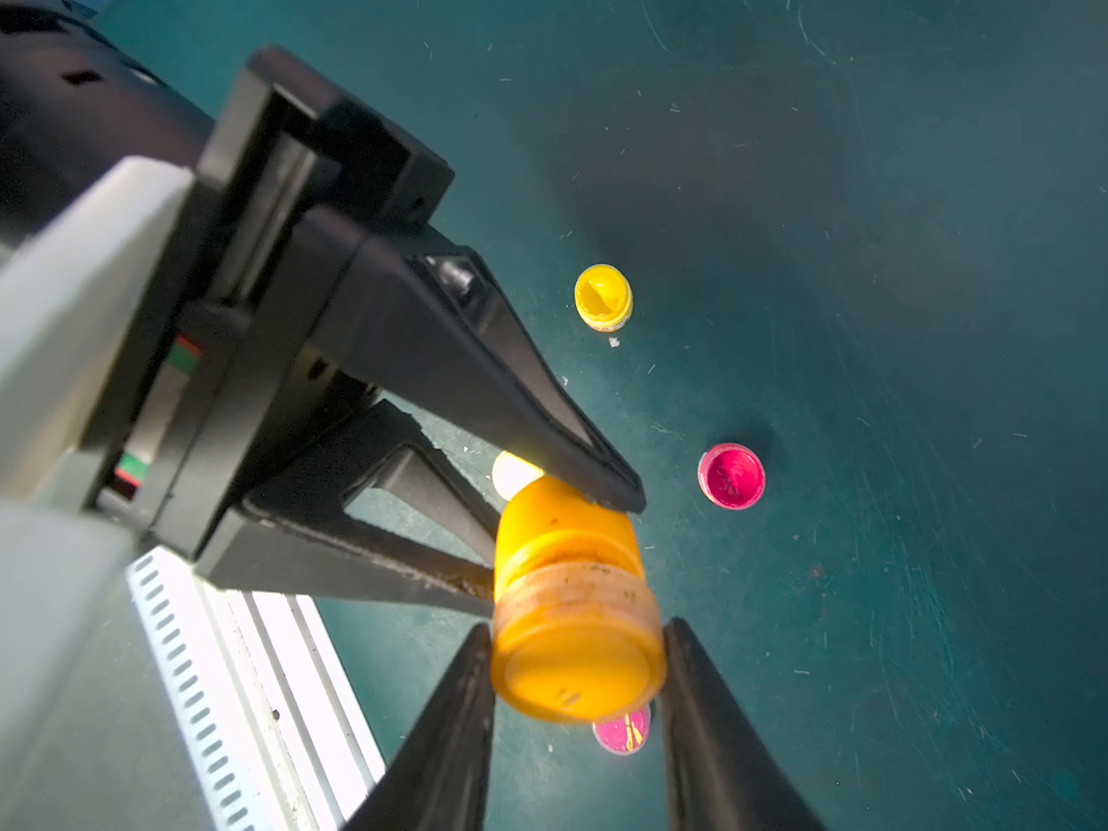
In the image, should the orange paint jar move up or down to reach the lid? Down.
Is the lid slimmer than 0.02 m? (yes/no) No.
